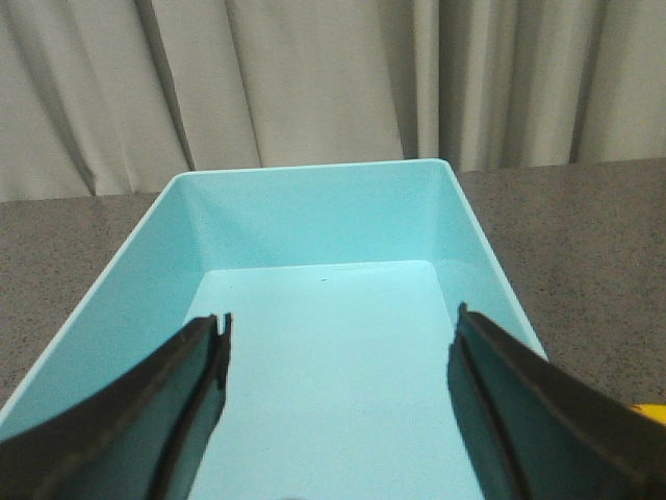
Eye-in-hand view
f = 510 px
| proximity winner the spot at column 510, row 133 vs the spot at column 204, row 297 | spot at column 204, row 297 |
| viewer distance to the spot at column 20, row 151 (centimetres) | 65 |
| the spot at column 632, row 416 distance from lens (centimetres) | 7 |
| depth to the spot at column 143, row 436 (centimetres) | 8 |
